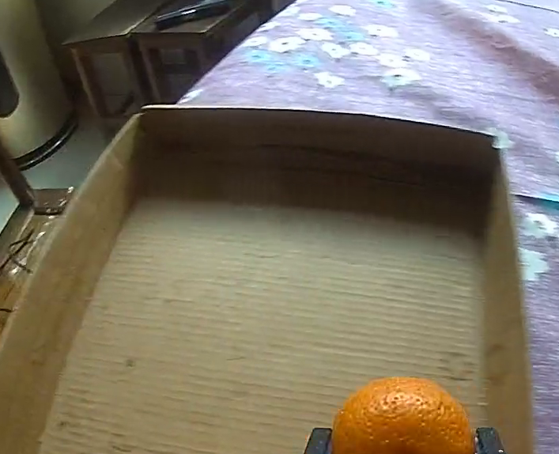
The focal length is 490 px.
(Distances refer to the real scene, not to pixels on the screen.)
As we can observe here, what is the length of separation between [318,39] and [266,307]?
0.877 ft

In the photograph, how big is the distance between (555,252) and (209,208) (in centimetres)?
18.8

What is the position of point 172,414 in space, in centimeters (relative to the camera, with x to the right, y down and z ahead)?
(-4.7, 7.5, 18.9)

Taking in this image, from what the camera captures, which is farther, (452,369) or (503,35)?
(503,35)

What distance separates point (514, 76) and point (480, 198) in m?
0.164

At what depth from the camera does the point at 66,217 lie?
22.3 cm

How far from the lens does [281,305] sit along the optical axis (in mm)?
219

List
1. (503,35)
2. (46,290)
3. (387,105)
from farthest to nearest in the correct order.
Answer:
(503,35)
(387,105)
(46,290)

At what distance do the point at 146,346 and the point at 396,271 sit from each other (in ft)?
0.403

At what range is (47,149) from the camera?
174.0cm

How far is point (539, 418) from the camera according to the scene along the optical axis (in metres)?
0.170

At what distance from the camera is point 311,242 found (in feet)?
0.794

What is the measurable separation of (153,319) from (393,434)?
0.153m

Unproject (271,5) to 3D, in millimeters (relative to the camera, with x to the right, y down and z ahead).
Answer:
(-58, -667, 1363)

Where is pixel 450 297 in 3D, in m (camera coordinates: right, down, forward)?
(0.079, 0.032, 0.215)

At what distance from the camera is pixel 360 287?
222mm

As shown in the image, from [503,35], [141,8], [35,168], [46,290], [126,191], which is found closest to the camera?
[46,290]

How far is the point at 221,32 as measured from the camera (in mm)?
1184

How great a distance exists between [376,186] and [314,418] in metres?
0.134

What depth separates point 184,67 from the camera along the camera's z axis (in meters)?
1.510

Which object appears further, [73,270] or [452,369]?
[73,270]

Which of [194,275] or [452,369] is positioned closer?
[452,369]

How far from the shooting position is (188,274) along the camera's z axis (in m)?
0.237
